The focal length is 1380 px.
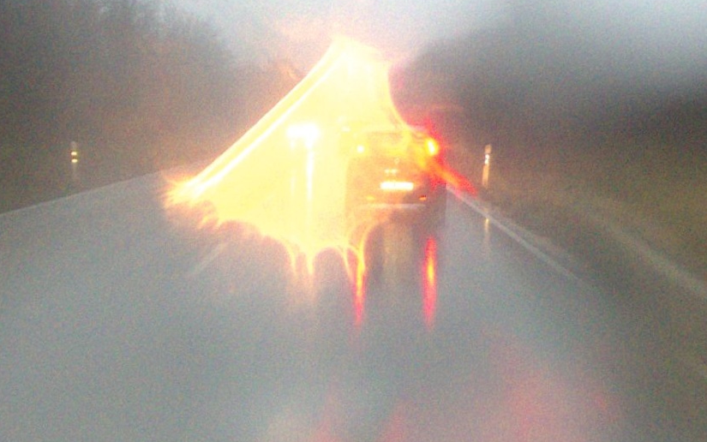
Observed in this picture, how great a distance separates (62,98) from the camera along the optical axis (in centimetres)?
4440

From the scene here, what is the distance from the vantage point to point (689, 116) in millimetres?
31042

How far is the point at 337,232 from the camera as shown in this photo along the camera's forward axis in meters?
21.8

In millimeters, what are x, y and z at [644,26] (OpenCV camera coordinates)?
(7307, -4626, 34331)

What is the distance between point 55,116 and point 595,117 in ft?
56.5

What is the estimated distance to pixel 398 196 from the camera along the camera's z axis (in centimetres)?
2188

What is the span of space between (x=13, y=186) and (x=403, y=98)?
16.0 metres

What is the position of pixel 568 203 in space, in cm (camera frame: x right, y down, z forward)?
(387, -30, 2481)

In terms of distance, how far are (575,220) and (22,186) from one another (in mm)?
18526

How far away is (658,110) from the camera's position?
29918mm

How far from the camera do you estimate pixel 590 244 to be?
16457 mm

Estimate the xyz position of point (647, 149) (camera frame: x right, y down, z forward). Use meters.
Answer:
(6.72, -1.56, 31.42)

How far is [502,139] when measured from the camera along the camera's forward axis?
1237 inches

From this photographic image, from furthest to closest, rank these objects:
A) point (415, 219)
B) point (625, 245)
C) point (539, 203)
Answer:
1. point (539, 203)
2. point (415, 219)
3. point (625, 245)

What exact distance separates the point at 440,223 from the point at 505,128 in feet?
33.3

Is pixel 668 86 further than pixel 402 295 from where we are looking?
Yes

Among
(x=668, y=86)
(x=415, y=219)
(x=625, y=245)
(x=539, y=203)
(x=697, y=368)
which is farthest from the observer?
(x=668, y=86)

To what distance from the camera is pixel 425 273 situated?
72.3ft

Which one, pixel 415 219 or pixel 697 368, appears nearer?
pixel 697 368

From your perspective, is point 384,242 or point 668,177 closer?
point 384,242

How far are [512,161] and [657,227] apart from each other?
10.4 m

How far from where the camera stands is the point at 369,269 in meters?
21.9

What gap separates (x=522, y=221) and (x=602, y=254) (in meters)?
6.46
